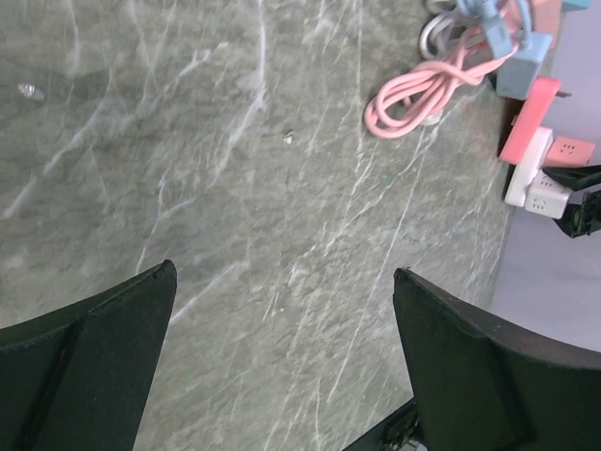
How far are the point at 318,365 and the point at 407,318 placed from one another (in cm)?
32.3

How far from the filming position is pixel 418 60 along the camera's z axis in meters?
0.40

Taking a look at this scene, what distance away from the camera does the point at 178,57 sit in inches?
9.30

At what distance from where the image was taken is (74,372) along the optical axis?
8.4cm

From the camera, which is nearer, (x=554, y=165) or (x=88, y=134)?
(x=88, y=134)

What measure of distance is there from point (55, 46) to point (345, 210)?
0.882ft

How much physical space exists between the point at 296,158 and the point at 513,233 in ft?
2.03

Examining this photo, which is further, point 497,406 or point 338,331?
point 338,331

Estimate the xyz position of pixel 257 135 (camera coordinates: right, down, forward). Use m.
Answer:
(-0.033, -0.069, 0.291)

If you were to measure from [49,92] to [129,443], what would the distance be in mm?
179

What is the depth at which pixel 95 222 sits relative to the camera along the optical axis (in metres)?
0.23

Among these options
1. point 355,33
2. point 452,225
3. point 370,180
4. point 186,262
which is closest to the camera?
point 186,262

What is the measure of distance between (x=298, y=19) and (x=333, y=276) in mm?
241

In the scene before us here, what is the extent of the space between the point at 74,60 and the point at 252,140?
4.89 inches

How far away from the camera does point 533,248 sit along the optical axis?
2.428ft

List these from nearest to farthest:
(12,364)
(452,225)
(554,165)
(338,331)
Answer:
(12,364) → (338,331) → (452,225) → (554,165)

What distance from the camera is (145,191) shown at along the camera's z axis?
24.4 centimetres

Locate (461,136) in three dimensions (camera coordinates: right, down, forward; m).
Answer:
(0.216, -0.119, 0.510)

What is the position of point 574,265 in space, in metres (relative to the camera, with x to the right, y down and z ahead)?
(0.509, 0.075, 0.699)

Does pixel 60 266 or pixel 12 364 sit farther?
pixel 60 266

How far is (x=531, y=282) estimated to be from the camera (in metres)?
0.75

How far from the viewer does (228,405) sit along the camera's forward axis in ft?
1.13

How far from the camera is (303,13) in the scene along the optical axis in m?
0.29
